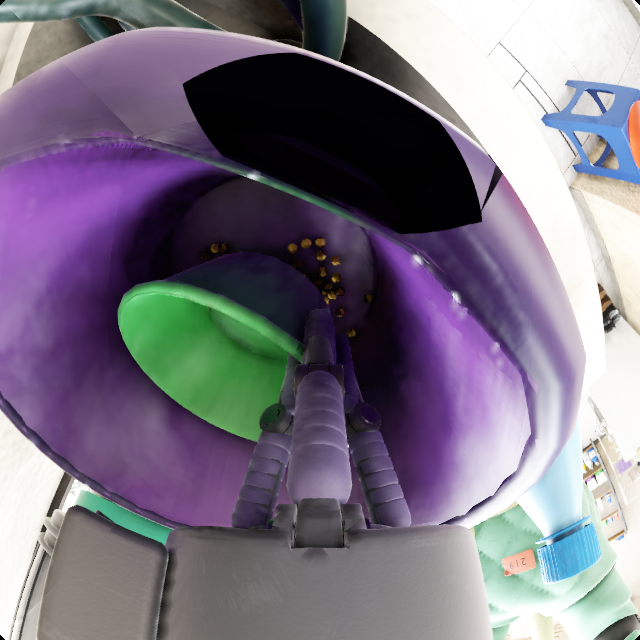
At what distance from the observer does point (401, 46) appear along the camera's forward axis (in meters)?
0.060

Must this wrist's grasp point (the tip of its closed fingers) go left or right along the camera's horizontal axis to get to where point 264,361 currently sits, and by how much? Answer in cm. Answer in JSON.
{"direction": "left", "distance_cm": 5.1}

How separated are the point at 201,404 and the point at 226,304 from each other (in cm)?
15.4

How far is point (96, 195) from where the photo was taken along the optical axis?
0.244 ft

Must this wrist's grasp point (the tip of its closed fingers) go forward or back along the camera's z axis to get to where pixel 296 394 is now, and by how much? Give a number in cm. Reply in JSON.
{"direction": "back", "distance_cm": 4.9}

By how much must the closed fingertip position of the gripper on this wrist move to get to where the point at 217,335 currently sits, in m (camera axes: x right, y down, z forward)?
(-0.093, 0.000, 0.101)

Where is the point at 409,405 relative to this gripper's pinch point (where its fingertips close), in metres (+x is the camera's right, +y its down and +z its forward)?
(0.060, 0.043, 0.035)

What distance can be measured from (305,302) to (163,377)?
0.468 feet

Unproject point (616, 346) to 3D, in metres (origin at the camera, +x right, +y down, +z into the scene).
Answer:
(2.085, 0.186, 1.066)

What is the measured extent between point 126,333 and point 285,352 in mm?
132

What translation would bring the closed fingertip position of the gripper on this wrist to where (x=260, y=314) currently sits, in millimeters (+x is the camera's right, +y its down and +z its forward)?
(-25, -17, -21)

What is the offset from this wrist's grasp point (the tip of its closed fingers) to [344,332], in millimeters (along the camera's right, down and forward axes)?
(25, -1, 144)

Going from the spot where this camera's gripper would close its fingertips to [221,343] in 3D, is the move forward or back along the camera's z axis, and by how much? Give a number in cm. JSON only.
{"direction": "forward", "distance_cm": 10.3}

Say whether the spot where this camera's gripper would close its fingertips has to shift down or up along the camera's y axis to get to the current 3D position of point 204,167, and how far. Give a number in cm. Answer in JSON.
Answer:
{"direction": "up", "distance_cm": 8.8}

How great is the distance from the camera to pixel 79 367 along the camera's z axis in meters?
0.140

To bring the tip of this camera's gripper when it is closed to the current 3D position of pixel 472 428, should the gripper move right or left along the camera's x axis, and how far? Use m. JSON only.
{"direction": "right", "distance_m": 0.065}

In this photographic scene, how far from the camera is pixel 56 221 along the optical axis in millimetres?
67

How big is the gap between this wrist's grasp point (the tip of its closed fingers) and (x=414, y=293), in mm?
58

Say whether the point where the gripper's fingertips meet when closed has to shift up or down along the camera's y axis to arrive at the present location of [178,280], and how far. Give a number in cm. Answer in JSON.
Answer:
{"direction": "up", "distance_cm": 3.3}

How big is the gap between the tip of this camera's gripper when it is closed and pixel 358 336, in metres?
0.142
